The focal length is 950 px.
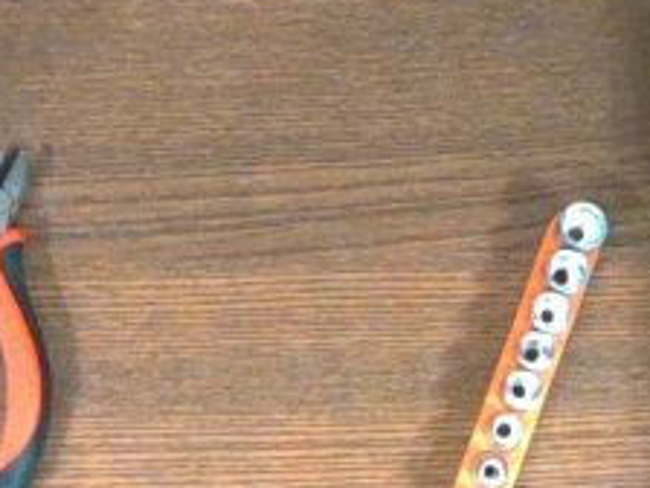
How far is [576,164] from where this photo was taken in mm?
319

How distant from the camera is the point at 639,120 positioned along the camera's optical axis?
32.3 cm

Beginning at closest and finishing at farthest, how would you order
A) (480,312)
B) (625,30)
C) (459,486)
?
(459,486), (480,312), (625,30)

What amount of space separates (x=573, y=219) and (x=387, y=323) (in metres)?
0.068

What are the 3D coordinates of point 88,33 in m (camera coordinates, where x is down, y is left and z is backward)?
(-0.075, 0.082, -0.339)

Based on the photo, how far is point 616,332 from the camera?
0.303 meters

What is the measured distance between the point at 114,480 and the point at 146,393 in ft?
0.087

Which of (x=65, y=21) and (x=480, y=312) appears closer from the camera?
(x=480, y=312)

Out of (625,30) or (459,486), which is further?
(625,30)

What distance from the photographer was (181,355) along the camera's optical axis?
308 mm

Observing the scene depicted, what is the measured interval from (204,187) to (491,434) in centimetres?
12.4

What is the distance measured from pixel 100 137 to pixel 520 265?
0.486 feet

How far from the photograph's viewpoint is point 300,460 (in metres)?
0.297

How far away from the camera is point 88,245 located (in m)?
0.319

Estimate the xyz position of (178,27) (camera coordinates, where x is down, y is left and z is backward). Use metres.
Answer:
(-0.077, 0.051, -0.339)

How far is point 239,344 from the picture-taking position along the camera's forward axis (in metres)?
0.308

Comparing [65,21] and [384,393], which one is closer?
[384,393]

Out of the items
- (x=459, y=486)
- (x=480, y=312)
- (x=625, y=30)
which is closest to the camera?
(x=459, y=486)

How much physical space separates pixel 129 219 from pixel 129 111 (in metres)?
0.039

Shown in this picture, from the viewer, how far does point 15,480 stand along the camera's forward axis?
0.950ft

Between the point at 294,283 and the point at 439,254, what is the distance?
0.048m

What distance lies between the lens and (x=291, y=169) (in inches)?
12.70

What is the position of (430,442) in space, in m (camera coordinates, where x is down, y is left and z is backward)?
(0.061, -0.034, -0.297)
